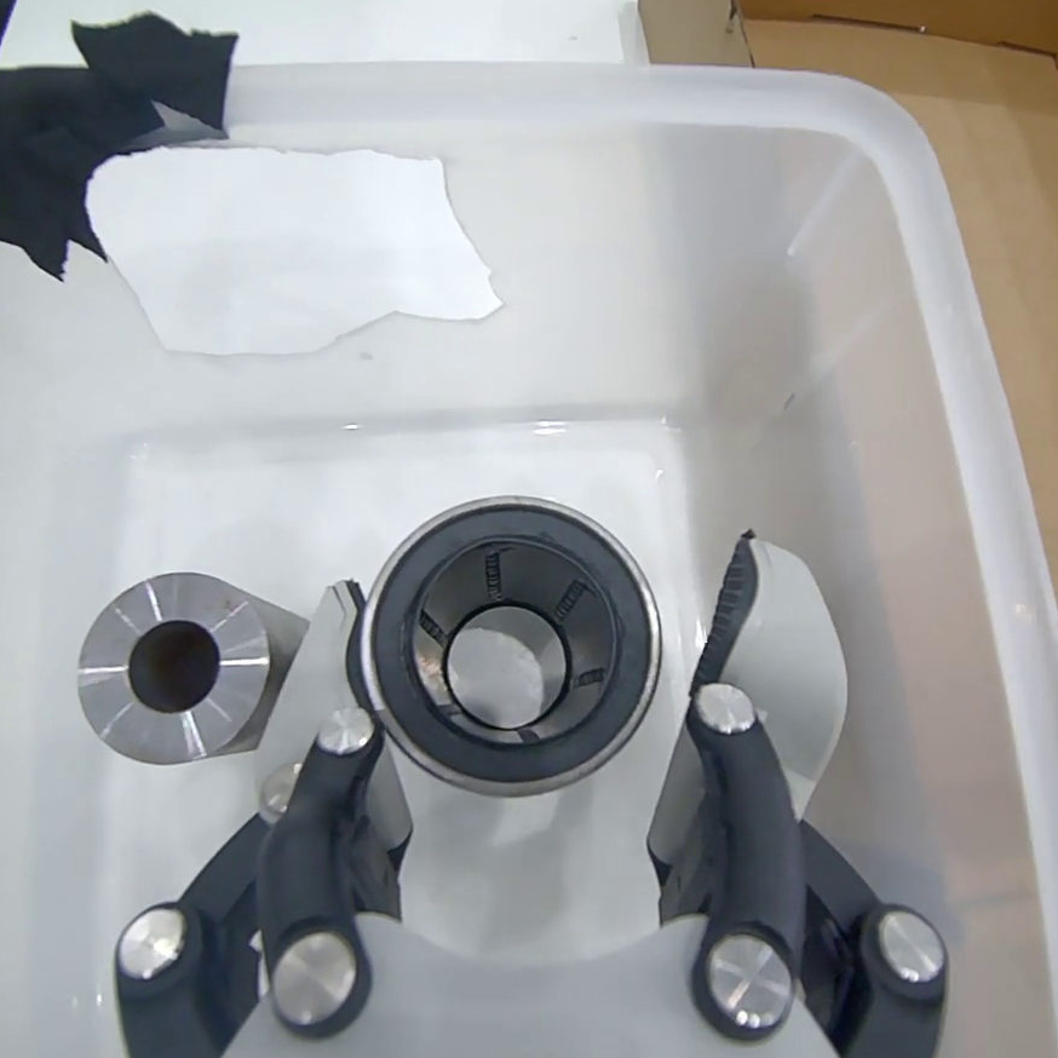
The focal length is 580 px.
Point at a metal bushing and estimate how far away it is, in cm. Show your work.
Pixel: (173, 686)
Endpoints: (141, 760), (218, 580)
Apparent size = √((218 − 141)² + (760 − 580)²) = 196 px
Real size ≈ 3.7 cm
Depth = focal length × real size / apparent size = 580 × 3.7 / 196 = 10.9 cm
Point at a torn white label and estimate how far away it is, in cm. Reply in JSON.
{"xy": [289, 253], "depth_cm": 11.5}
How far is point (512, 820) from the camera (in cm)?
15.9
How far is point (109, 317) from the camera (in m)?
0.126
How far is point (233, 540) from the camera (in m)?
0.170
